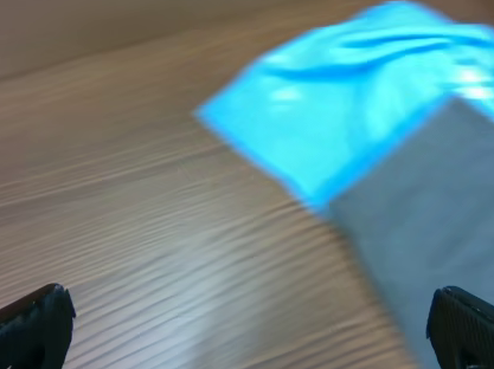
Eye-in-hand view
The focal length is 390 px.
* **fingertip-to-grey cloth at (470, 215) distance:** 352 mm
